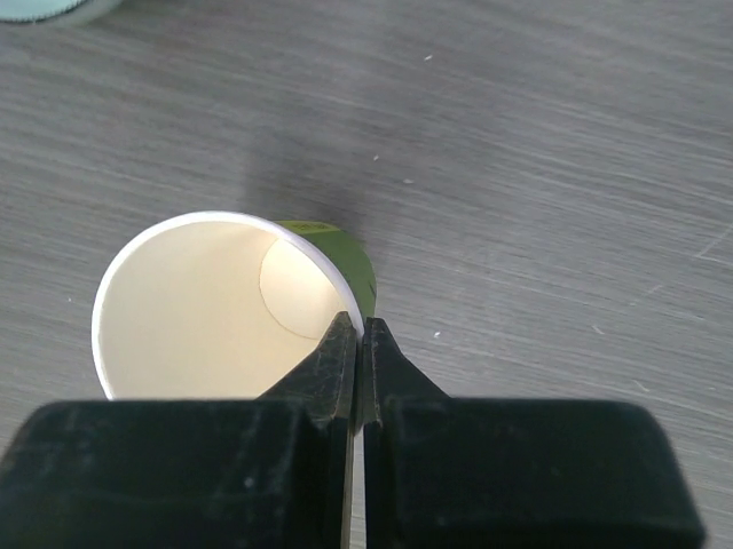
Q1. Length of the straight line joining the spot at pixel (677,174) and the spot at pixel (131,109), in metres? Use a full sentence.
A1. The estimated distance from the spot at pixel (131,109) to the spot at pixel (677,174) is 0.301 m.

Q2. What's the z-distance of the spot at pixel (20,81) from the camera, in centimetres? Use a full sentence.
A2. Measured from the camera, the spot at pixel (20,81) is 23.8 cm away.

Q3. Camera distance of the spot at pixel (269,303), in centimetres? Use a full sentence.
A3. In this image, the depth of the spot at pixel (269,303) is roughly 23.4 cm.

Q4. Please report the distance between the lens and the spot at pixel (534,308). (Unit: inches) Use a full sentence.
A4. From the viewpoint of this photo, the spot at pixel (534,308) is 10.3 in away.

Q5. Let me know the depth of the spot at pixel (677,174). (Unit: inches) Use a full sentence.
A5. The camera sees the spot at pixel (677,174) at a depth of 9.6 in.

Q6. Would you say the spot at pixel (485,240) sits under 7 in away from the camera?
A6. Nope

